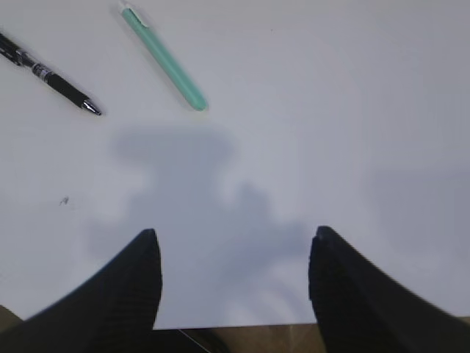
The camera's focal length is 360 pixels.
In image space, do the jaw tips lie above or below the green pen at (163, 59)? Below
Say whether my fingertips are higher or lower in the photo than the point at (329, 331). Higher
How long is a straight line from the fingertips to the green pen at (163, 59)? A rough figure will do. About 23 centimetres
